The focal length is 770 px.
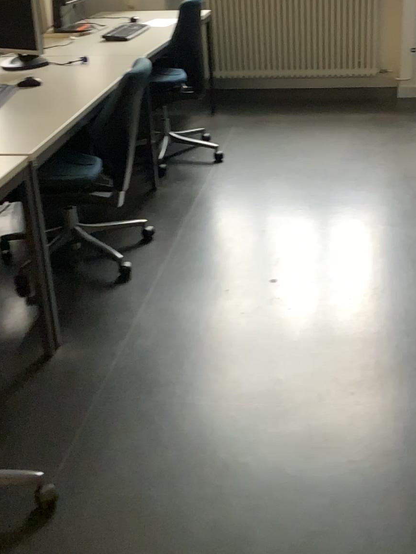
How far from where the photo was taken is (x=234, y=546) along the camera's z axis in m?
1.94

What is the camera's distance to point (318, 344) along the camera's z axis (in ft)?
8.89

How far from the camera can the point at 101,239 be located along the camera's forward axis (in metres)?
3.60

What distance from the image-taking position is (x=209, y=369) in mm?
2616

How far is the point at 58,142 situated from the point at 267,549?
1581 mm

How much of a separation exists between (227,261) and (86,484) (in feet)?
4.53

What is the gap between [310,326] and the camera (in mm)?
2816

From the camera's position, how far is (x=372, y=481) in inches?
82.6

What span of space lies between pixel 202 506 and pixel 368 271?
55.9 inches

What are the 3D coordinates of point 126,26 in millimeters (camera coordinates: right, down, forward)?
(-487, -1486, 4482)

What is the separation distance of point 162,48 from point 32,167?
2233 millimetres

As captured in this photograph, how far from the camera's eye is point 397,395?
7.94ft

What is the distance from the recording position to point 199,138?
15.6ft

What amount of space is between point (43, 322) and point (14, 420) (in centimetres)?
47

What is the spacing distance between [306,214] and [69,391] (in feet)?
5.33

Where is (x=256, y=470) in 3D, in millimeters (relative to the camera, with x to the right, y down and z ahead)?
(135, 526, 2170)

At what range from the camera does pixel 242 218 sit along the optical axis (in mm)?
3732

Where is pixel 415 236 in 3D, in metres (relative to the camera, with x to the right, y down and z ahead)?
(0.94, -0.18, 3.43)
